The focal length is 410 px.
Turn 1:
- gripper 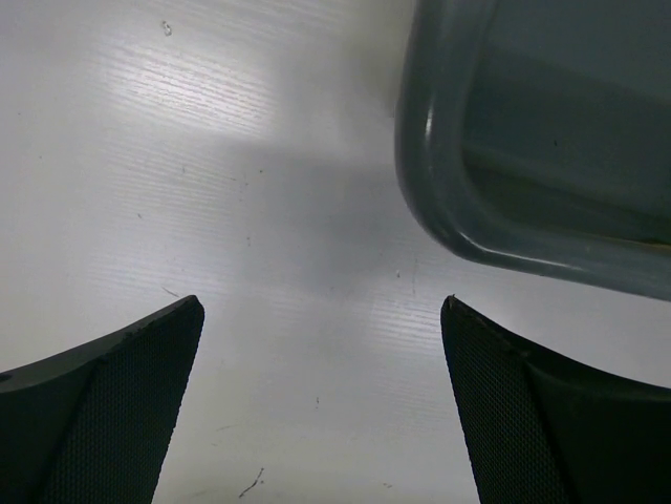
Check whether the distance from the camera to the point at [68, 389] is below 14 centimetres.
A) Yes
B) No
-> A
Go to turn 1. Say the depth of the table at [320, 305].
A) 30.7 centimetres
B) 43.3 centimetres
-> A
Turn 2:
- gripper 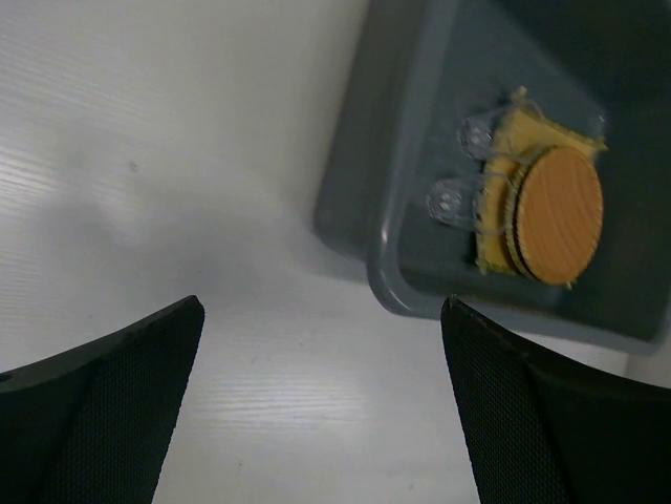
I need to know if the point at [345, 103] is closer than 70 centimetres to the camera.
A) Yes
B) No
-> A
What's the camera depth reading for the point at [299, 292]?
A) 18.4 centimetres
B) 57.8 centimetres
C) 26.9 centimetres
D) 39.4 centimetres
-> D
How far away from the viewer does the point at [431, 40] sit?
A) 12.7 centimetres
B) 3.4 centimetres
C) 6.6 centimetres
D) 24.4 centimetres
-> D
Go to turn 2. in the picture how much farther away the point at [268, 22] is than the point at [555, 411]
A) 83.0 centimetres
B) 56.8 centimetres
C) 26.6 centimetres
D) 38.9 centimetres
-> C
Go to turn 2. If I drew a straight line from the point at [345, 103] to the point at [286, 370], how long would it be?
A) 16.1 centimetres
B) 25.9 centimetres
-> B
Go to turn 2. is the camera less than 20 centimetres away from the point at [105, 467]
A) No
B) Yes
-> B
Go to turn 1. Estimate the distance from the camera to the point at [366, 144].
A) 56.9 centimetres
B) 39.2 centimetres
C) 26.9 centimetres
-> C
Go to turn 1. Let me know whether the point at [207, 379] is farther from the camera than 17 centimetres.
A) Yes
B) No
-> A
